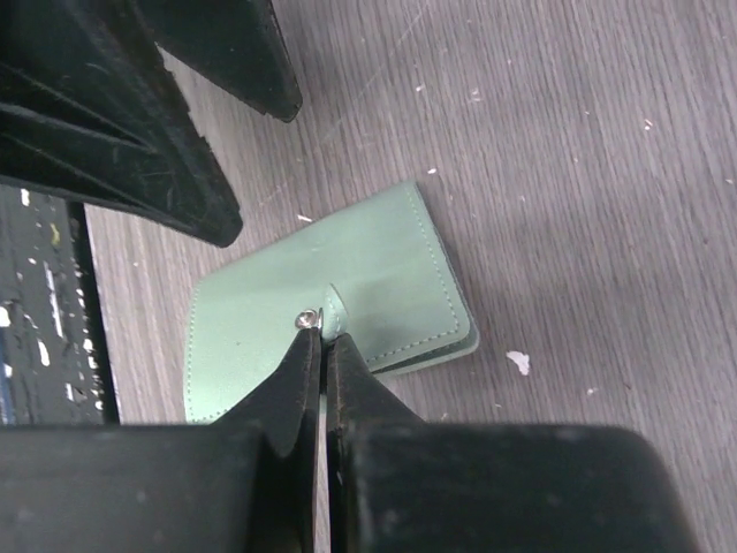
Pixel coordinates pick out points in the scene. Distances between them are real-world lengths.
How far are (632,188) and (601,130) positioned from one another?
0.080ft

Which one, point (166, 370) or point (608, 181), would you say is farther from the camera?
point (166, 370)

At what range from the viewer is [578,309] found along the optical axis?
19.3cm

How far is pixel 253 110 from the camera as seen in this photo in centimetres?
22.2

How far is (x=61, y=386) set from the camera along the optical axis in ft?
0.803

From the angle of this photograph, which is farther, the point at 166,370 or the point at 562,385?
the point at 166,370

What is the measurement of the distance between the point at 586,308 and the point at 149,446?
0.187 m

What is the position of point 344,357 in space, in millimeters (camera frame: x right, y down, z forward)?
(-6, 19, 116)

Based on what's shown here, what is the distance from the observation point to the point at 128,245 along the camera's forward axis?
237 millimetres

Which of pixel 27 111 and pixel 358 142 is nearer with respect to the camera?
pixel 27 111

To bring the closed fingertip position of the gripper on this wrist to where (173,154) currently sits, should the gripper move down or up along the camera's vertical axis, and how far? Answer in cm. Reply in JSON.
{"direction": "up", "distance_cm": 5.1}

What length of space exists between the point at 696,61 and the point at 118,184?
0.653ft

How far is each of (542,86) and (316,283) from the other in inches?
4.53

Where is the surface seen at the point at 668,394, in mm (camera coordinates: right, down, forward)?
(108, 43, 186)

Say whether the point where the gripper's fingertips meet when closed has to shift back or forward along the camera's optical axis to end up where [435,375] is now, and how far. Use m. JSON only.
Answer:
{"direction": "forward", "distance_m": 0.056}

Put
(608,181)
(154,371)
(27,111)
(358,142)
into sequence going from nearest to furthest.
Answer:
1. (27,111)
2. (608,181)
3. (358,142)
4. (154,371)

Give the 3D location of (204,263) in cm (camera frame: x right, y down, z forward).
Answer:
(-7.7, -0.6, 22.7)

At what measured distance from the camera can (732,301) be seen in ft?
0.597

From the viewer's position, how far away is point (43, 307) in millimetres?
247

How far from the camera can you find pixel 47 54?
0.353ft

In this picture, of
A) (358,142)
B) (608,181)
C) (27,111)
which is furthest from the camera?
(358,142)

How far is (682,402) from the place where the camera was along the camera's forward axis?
0.607 ft

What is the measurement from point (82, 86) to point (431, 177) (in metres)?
0.131

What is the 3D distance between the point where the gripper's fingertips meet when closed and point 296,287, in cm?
4.3

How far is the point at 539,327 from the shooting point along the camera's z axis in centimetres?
19.6

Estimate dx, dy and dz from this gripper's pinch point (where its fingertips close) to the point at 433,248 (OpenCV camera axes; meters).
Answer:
(0.036, -0.030, 0.026)

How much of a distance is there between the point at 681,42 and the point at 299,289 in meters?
0.163
